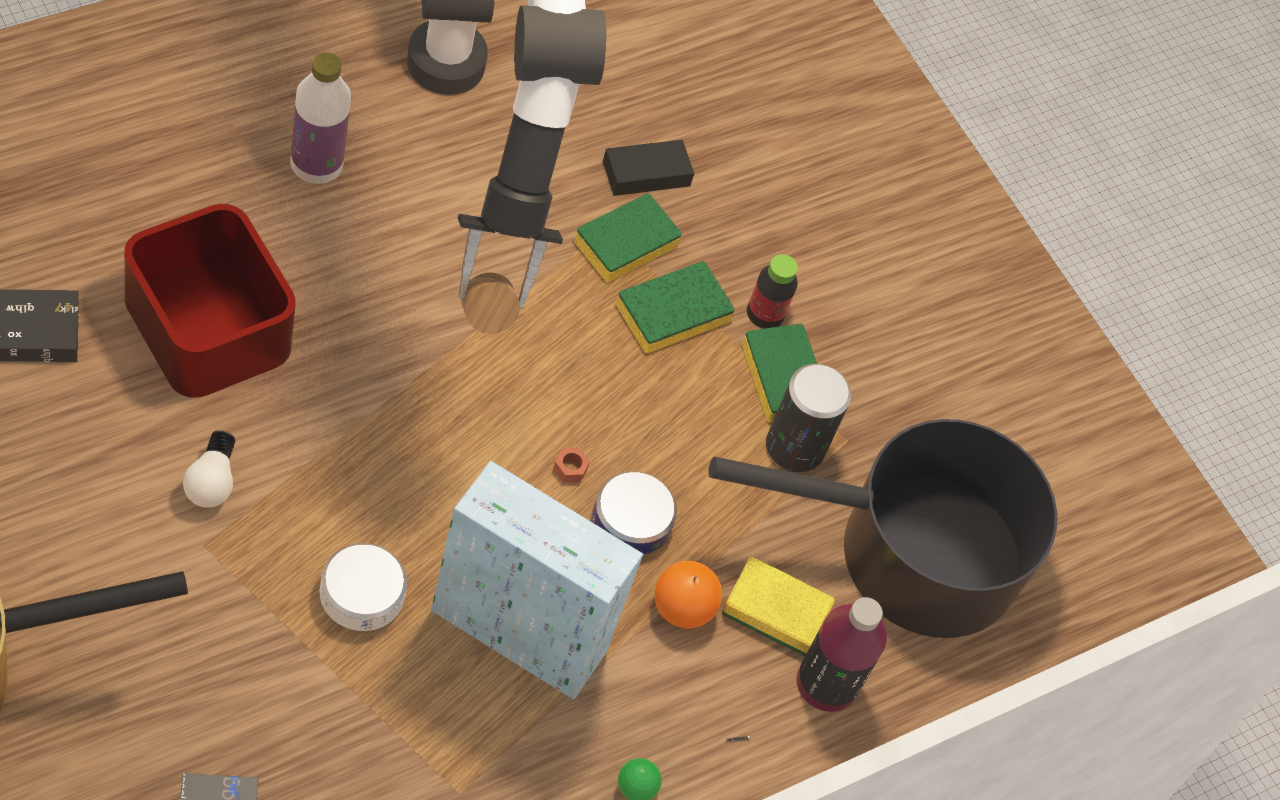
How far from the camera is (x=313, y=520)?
2.511 metres

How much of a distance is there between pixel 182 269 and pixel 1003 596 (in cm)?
93.2

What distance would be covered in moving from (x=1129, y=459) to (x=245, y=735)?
1.017 meters

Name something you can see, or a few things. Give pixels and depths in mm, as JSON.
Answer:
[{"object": "can", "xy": [636, 510], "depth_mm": 2542}]

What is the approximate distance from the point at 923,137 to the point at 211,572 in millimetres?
1009

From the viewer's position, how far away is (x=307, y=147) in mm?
2677

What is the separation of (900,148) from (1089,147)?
41.50 inches

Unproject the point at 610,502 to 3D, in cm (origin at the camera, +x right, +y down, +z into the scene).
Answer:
(-3.0, 10.6, 254.1)

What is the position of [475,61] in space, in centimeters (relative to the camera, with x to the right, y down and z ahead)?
(-18.8, -38.6, 281.2)

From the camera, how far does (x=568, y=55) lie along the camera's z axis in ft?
7.274

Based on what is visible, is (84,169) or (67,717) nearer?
(67,717)

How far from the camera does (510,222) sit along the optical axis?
2.285 m

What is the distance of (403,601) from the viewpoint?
2.465 meters

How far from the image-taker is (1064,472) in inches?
106.32

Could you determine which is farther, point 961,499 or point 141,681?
point 961,499

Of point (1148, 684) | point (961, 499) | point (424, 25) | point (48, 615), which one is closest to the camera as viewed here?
point (48, 615)

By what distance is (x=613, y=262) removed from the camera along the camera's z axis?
2.709 m

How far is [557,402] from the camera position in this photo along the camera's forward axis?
2.635 meters
